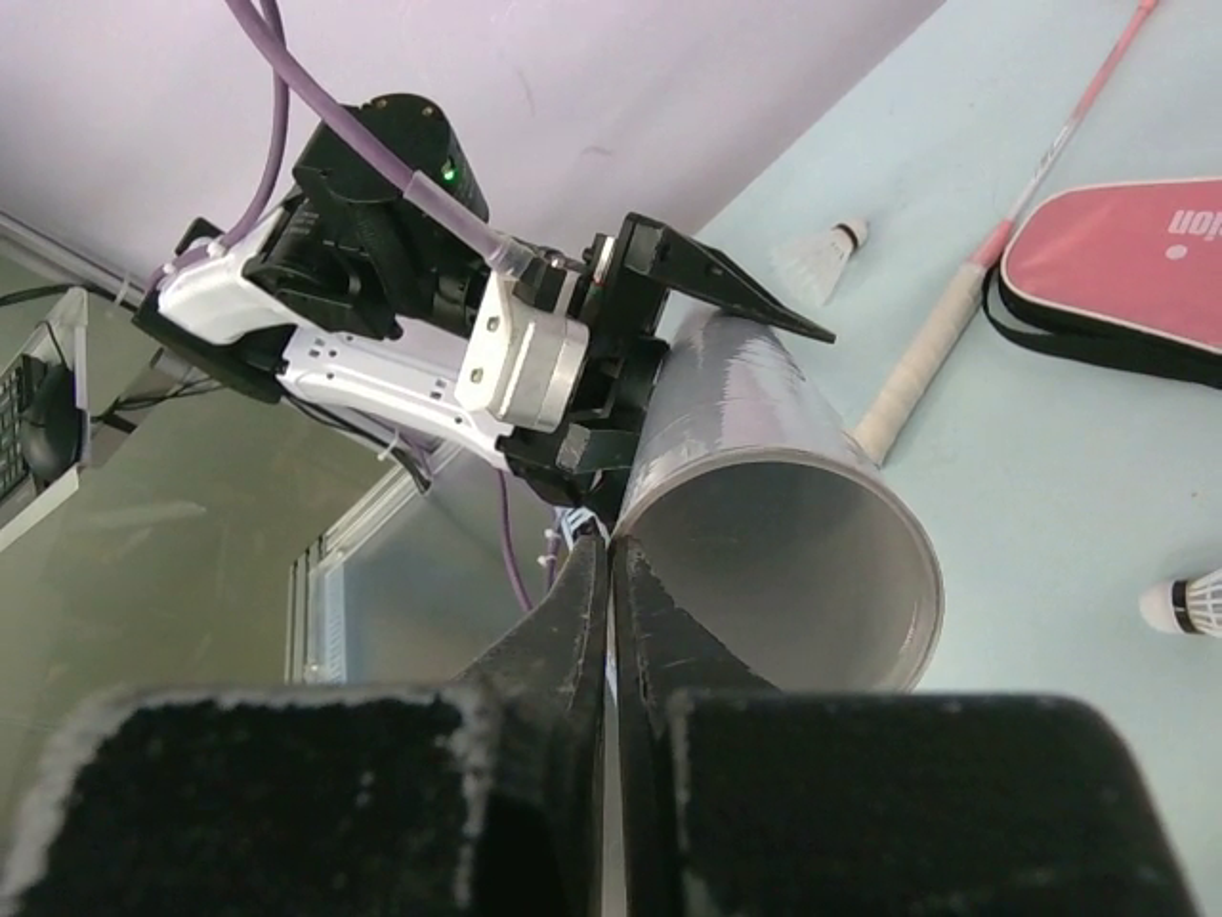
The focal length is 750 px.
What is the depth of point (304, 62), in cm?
65.5
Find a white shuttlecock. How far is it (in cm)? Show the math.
Pixel: (1177, 606)
Opposite edges: (1180, 579), (1180, 633)
Apparent size = 633 - 579 = 54 px
Real size ≈ 2.6 cm
Distance from the camera = focal length × real size / apparent size = 750 × 2.6 / 54 = 36.1 cm
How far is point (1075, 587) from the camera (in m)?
0.414
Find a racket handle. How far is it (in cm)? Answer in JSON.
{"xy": [902, 392], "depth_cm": 52.5}
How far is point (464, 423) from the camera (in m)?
0.572
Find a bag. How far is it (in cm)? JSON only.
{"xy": [1110, 272], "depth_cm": 46.5}
